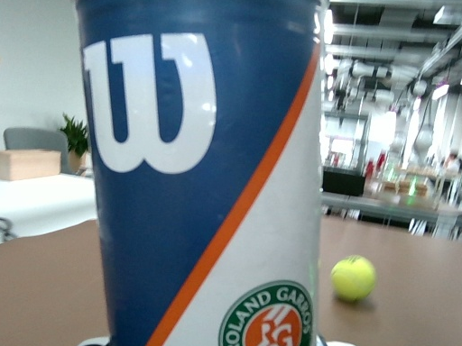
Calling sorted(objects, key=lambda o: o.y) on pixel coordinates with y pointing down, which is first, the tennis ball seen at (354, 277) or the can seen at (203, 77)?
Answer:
the can
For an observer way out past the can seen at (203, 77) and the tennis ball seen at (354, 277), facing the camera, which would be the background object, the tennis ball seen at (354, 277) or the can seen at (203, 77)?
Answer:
the can
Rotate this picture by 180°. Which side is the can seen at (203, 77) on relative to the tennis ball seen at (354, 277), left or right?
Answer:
right
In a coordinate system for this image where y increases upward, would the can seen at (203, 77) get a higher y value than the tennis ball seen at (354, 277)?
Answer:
yes
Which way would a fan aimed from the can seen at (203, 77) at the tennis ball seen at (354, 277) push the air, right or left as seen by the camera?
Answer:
right
